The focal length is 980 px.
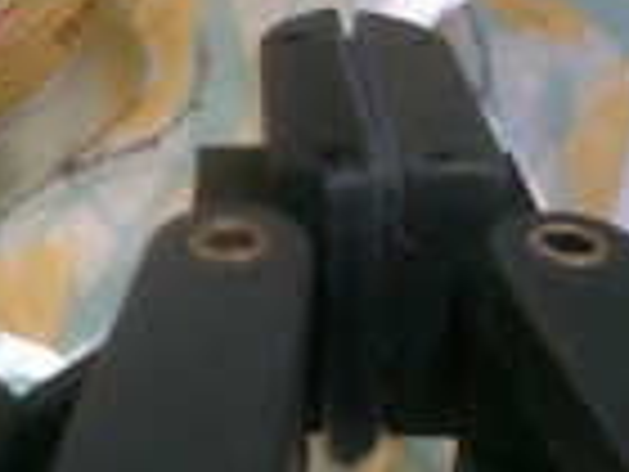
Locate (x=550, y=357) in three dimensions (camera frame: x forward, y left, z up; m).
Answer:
(0.067, -0.016, -0.008)

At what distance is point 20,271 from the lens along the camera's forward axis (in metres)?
0.201

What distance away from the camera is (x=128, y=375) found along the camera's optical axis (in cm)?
6.1

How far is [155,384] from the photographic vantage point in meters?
0.061

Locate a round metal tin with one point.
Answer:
[2, 92]

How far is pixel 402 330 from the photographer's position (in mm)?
85

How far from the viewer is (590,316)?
0.230 ft

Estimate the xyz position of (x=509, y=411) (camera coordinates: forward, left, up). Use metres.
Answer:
(0.079, -0.015, -0.014)

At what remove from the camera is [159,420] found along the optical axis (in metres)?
0.058

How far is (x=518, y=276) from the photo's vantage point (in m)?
0.074

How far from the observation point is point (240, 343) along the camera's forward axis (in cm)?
6.5
